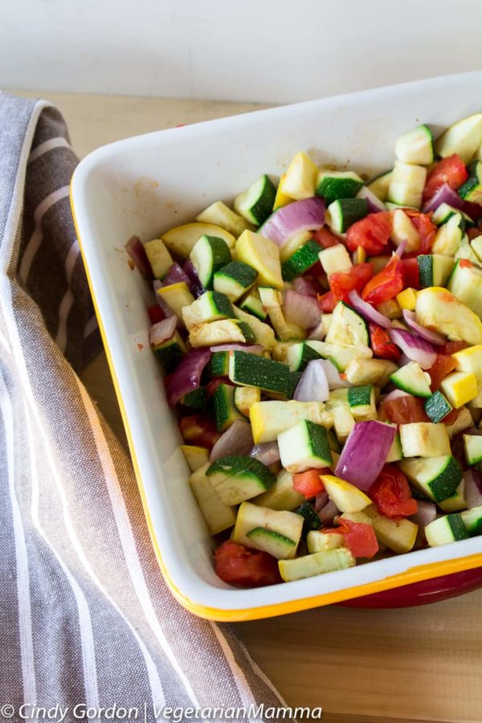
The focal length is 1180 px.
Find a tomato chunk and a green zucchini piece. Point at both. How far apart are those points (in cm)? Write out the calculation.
Tomato chunk: at (245, 565), depth ~ 51.3 cm
Green zucchini piece: at (238, 478), depth ~ 52.7 cm
Offset across the image ~ 3.7 cm
Depth offset = 52.7 - 51.3 = 1.4 cm
Straight-line distance = sqrt(offset across the image**2 + depth offset**2) = sqrt(3.7**2 + 1.4**2) = 4.0 cm
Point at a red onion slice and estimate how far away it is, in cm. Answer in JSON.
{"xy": [365, 453], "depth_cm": 52.6}
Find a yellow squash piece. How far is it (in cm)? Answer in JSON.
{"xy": [260, 258], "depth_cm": 57.6}
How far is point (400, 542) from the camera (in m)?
0.526
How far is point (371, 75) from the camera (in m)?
0.700
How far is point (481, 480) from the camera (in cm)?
54.3
